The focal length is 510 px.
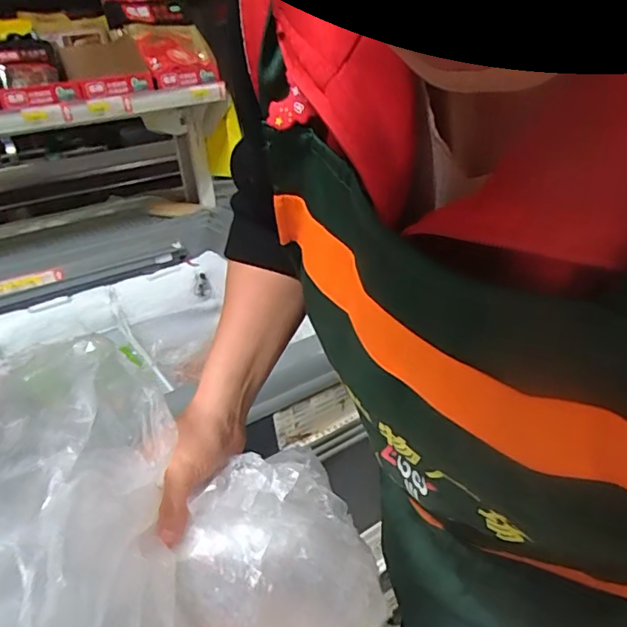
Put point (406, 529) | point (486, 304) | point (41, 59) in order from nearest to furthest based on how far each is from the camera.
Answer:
point (486, 304), point (406, 529), point (41, 59)

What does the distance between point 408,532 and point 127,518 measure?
14.78 inches

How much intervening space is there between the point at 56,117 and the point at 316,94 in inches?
39.73

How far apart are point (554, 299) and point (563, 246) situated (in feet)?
0.073

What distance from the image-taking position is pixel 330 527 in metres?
0.389

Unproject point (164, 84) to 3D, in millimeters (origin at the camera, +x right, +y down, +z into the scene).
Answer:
(-333, -513, 1150)

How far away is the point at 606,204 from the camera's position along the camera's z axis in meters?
0.149

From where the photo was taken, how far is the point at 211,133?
1.379 metres

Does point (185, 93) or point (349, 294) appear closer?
point (349, 294)

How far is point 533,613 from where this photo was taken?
0.442 metres

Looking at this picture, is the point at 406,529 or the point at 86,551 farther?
the point at 406,529

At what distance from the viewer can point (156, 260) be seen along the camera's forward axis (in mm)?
1371

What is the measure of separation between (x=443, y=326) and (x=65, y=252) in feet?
4.345

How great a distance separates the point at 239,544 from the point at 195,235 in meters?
1.144

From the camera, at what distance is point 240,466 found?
0.389 metres

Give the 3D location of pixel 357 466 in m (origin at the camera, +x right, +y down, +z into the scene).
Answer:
(0.078, 0.268, 0.904)

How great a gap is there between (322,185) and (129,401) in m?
0.214

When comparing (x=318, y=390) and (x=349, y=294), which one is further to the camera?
(x=318, y=390)

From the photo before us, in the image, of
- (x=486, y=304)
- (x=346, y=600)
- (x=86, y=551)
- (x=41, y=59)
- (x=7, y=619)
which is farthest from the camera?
(x=41, y=59)

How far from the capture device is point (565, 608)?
41.3 centimetres

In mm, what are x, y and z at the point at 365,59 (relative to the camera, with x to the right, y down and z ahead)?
(23, -110, 222)

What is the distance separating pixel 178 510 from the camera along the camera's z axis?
0.375 metres

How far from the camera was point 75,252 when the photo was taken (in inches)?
52.56
